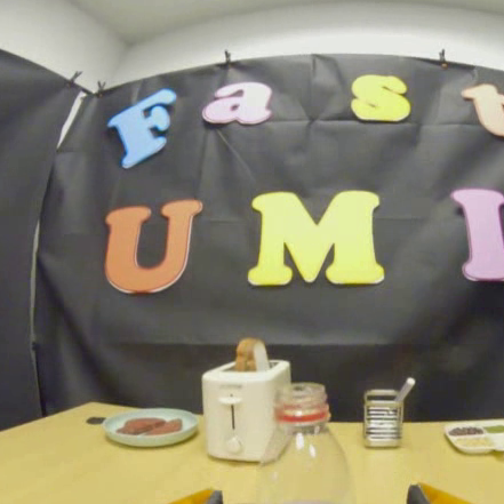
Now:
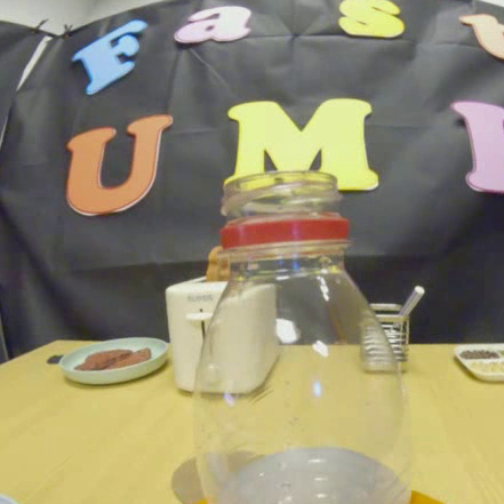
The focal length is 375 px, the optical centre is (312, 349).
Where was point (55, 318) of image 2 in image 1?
[90, 382]
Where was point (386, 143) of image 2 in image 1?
[392, 236]
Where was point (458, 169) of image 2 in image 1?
[456, 260]
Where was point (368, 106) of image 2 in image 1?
[376, 198]
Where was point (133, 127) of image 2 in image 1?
[166, 209]
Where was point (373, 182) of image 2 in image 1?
[379, 275]
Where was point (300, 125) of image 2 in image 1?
[315, 218]
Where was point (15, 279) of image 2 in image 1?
[53, 341]
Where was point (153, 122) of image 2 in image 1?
[185, 207]
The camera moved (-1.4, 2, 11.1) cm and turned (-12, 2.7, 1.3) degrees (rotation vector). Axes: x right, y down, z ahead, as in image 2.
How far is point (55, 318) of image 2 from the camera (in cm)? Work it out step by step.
In image 1: (90, 382)
Lens distortion: too large to triangulate
Depth ≈ 87.6 cm
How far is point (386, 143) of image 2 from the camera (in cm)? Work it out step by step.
In image 1: (392, 236)
Lens distortion: too large to triangulate
Depth ≈ 72.7 cm
